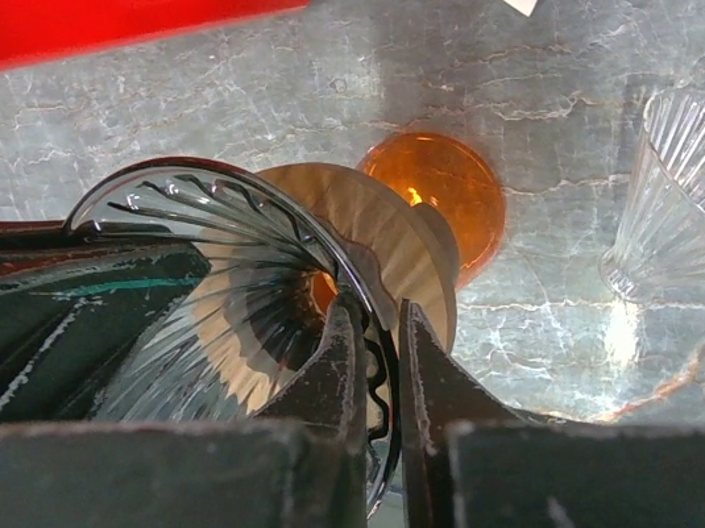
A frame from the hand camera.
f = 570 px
The distance between the lens and the dripper near column 236, row 300 is 19 cm.
From the lens, the surface at column 457, row 371 is about 10 cm away.
The camera sees the surface at column 181, row 362 at a depth of 19 cm.
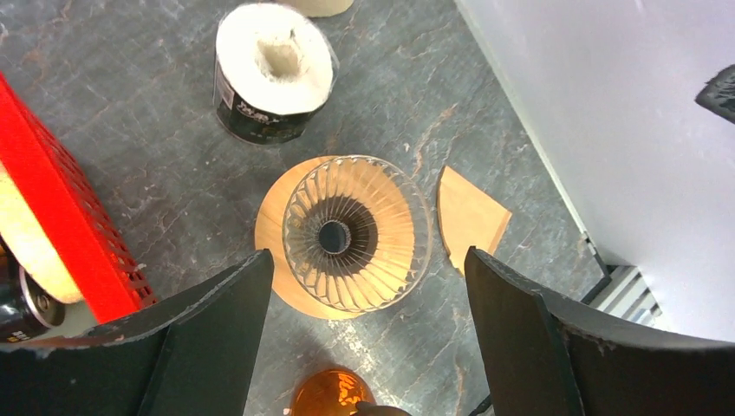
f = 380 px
The distance between the lens and the black wrapper near column 273, row 69 is 31 cm.
From the lens, the surface at column 164, row 198 is about 36 cm away.
The camera sees the dripper near column 366, row 260 at a depth of 28 cm.
